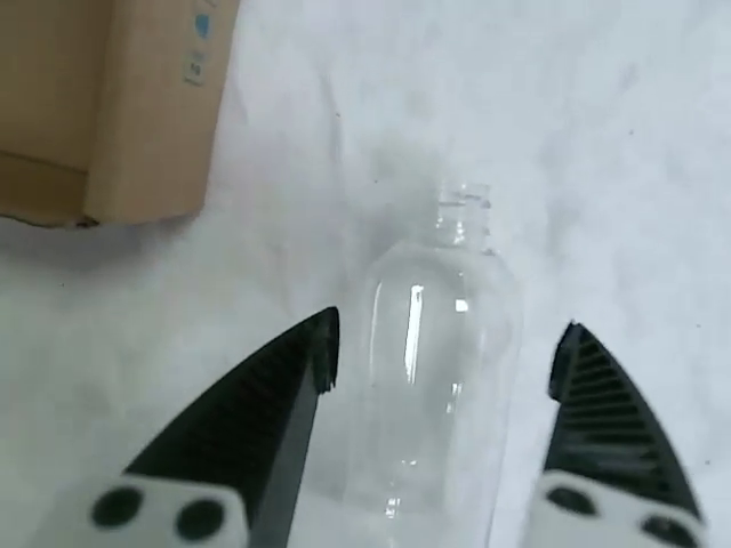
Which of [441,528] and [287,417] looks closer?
[287,417]

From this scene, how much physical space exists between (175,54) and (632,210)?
132 millimetres

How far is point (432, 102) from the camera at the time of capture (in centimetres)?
15.3

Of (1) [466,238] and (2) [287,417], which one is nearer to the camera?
(2) [287,417]

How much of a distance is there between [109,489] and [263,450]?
24mm

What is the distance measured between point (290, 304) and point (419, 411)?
54mm

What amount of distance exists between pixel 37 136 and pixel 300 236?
0.085m

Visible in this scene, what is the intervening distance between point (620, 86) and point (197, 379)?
15.8cm

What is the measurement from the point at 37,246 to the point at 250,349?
0.244 ft

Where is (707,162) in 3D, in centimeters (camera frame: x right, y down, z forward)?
(9.7, -3.3, 15.2)

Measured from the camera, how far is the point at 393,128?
15.5cm

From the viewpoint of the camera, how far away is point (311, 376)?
119 millimetres

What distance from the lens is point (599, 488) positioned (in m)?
0.078

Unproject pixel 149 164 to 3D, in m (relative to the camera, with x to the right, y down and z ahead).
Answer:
(-0.053, -0.025, 0.119)

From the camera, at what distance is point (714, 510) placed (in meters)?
0.168

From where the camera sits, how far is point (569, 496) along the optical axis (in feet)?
0.251

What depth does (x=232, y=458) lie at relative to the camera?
0.087 m

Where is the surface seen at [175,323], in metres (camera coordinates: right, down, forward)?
(-0.064, 0.016, 0.165)

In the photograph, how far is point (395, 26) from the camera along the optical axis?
0.493 ft

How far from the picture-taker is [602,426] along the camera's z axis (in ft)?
0.307
